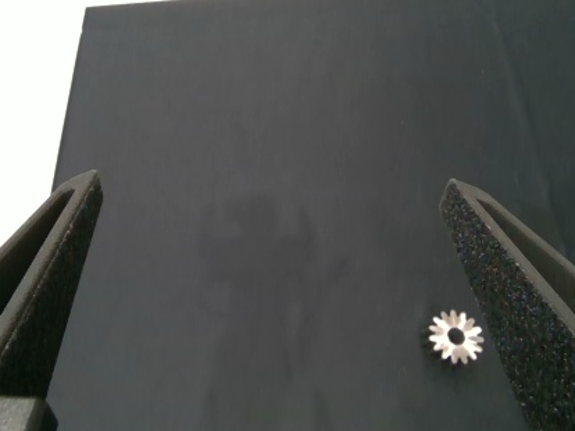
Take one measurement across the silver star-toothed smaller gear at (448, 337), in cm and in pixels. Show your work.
Physical span ≈ 5.1 cm
Opposite edges: (429, 337), (481, 337)
Span in the image = 481 − 429 = 52 px
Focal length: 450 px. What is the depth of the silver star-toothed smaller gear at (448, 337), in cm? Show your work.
Depth = focal length × physical span ÷ span in the image = 450 × 5.1 ÷ 52 = 44.1 cm
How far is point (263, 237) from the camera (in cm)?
52.6
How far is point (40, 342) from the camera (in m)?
0.083
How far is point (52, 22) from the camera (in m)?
0.713
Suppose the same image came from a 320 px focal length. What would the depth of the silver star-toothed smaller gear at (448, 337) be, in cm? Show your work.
Depth = focal length × physical span ÷ span in the image = 320 × 5.1 ÷ 52 = 31.4 cm
